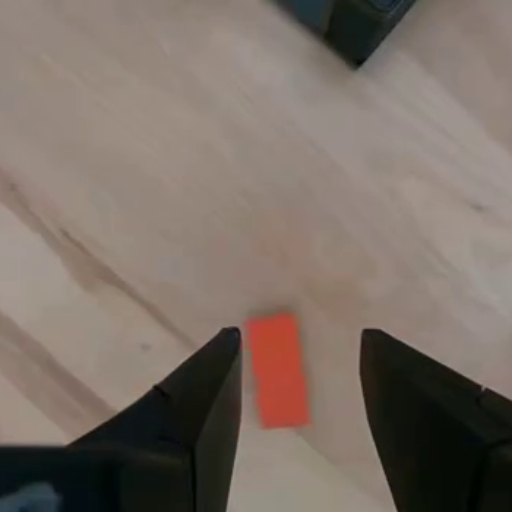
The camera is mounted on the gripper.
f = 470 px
The width of the orange-red eraser is 0.8in.
The estimate for the length of the orange-red eraser is 1.9in.
